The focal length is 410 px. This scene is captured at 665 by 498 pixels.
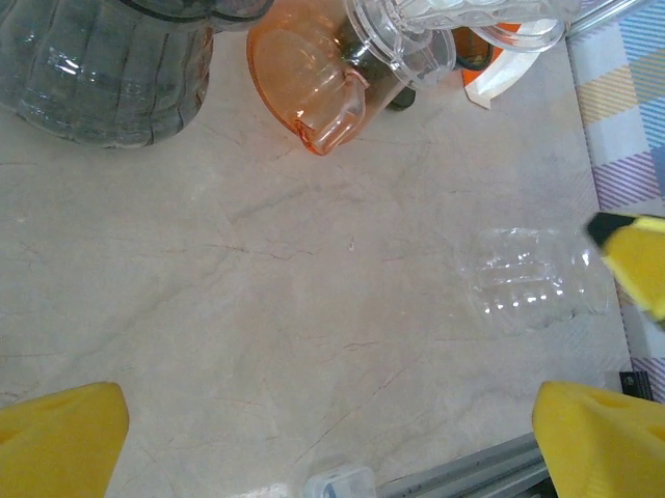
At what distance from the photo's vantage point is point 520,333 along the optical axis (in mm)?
430

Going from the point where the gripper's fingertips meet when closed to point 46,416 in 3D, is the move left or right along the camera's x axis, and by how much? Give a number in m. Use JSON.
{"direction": "left", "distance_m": 0.051}

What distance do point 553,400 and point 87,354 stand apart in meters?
0.181

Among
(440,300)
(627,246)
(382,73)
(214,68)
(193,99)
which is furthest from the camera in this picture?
(440,300)

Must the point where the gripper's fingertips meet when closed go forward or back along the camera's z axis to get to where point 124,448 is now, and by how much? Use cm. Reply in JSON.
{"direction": "forward", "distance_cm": 8.8}

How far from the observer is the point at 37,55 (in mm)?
154

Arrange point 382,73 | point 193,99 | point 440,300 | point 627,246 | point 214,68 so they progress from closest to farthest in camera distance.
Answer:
point 627,246 → point 193,99 → point 382,73 → point 214,68 → point 440,300

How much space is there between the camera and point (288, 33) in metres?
0.280

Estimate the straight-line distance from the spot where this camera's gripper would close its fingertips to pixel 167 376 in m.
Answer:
0.135

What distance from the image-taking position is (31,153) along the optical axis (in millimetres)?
181

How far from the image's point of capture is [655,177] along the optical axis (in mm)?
698

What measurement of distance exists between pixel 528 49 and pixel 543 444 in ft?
0.804

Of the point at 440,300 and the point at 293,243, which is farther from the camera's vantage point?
the point at 440,300

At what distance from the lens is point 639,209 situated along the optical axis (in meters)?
0.709

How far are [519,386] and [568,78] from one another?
61.6cm

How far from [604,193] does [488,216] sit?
472mm

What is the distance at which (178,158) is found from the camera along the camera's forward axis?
0.740ft

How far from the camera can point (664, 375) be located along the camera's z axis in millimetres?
655

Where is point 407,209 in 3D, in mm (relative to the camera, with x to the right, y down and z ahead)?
(69, -35, 349)

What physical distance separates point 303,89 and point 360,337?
169mm

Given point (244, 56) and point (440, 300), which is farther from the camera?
point (440, 300)

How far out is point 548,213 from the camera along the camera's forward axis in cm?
54.6

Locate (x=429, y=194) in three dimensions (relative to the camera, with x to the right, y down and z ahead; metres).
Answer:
(0.095, -0.051, 0.375)

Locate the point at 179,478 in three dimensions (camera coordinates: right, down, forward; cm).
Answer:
(-7.0, 10.9, 19.3)

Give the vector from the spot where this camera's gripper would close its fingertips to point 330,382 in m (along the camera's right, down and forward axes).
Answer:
(0.002, 0.049, 0.168)

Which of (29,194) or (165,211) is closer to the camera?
(29,194)

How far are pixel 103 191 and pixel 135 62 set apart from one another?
0.067 metres
